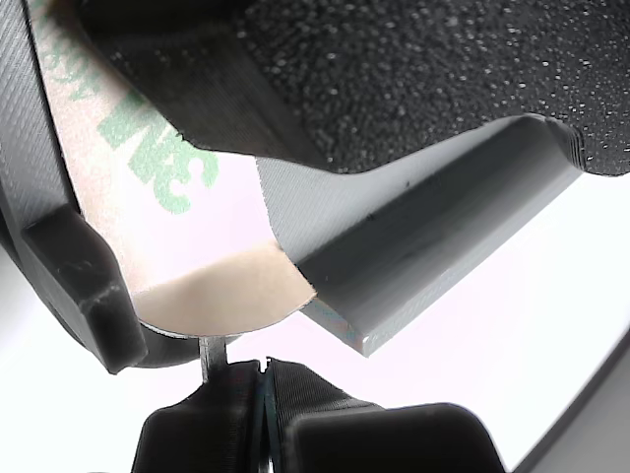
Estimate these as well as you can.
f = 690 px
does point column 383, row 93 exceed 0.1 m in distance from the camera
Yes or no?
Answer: No
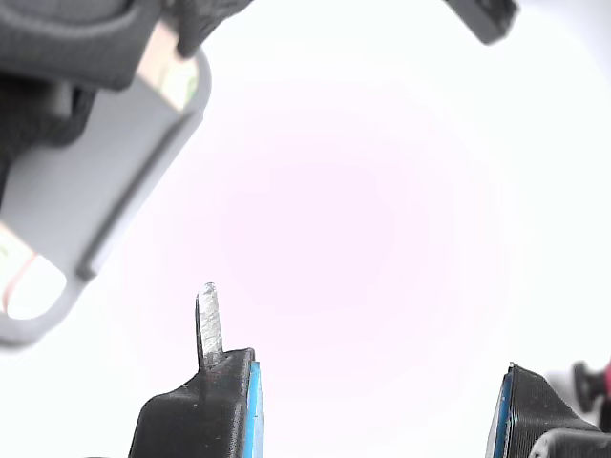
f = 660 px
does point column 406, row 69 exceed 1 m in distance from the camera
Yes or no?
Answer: No
